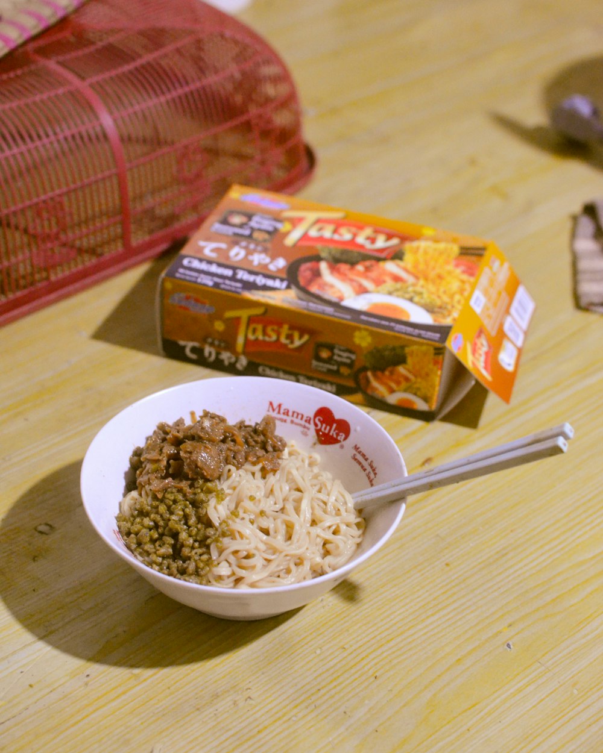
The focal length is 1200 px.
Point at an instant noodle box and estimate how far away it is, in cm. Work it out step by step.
Location: (344, 303)
Edge pixels: (163, 273), (522, 333)
Size in the image = √((522 − 163)² + (333 − 273)²) = 364 px
Physical size ≈ 22.0 cm
Distance from the camera = focal length × physical size / size in the image = 1200 × 22.0 / 364 = 72.5 cm
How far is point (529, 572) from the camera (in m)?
0.639
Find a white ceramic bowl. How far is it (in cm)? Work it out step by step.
Location: (293, 421)
Edge pixels: (81, 482), (404, 467)
Size in the image = √((404 − 81)² + (482 − 467)²) = 323 px
Physical size ≈ 17.0 cm
Distance from the camera = focal length × physical size / size in the image = 1200 × 17.0 / 323 = 63.2 cm
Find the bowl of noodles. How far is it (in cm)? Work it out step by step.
Location: (241, 493)
Edge pixels: (81, 488), (401, 500)
Size in the image = √((401 − 81)² + (500 − 488)²) = 320 px
Physical size ≈ 16.3 cm
Distance from the camera = focal length × physical size / size in the image = 1200 × 16.3 / 320 = 61.1 cm
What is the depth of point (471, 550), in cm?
64.9
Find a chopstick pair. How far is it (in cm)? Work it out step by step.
Location: (470, 467)
Edge pixels: (353, 503), (572, 434)
Size in the image = √((572 − 353)² + (503 − 434)²) = 230 px
Physical size ≈ 10.8 cm
Distance from the camera = focal length × physical size / size in the image = 1200 × 10.8 / 230 = 56.3 cm
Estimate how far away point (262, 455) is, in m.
0.632
